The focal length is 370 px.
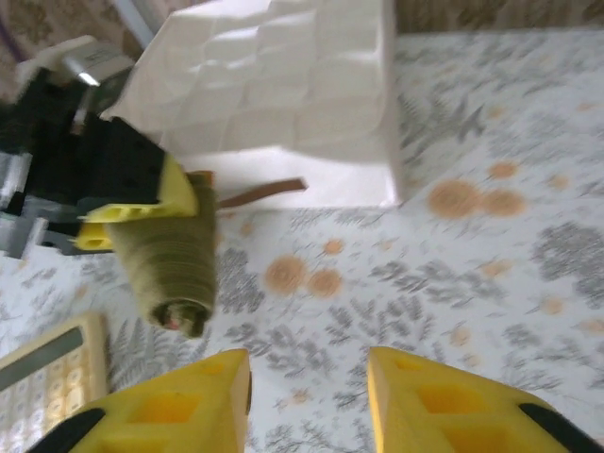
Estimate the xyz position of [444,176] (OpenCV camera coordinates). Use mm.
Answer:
(137, -48, 361)

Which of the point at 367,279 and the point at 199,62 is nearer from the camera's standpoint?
the point at 367,279

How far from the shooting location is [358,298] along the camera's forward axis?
31.8 centimetres

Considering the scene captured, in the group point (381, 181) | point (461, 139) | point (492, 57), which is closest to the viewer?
point (381, 181)

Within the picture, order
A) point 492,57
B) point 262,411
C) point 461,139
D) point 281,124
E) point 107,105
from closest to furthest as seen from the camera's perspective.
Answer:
1. point 107,105
2. point 262,411
3. point 281,124
4. point 461,139
5. point 492,57

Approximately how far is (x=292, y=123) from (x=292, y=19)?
201mm

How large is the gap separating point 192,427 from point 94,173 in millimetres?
168

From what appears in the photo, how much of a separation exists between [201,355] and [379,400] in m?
0.283

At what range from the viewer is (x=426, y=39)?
498mm

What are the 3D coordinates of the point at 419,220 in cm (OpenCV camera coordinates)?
(10.7, -0.5, 34.3)

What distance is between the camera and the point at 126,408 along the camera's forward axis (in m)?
0.064

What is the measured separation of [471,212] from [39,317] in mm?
487

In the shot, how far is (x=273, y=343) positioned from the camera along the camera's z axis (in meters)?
0.318

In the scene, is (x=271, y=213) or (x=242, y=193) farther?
(x=271, y=213)

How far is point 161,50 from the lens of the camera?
0.499 m

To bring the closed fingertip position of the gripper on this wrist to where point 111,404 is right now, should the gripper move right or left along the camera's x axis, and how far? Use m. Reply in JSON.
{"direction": "left", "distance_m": 0.036}

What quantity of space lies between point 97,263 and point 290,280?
259 millimetres

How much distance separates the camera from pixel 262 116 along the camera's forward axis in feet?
1.216

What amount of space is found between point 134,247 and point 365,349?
0.620ft

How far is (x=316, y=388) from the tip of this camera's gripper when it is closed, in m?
0.214

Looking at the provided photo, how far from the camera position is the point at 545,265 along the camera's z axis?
28.4cm

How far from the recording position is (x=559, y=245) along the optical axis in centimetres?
29.0

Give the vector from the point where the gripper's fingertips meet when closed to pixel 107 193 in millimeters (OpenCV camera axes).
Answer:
(-101, -52, 92)

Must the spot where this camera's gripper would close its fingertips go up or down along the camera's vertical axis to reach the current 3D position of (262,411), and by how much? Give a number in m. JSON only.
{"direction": "down", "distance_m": 0.111}

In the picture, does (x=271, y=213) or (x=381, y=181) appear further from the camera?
(x=271, y=213)

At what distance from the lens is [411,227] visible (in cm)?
34.1

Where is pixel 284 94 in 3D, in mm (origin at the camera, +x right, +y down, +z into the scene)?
(-21, -135, 379)
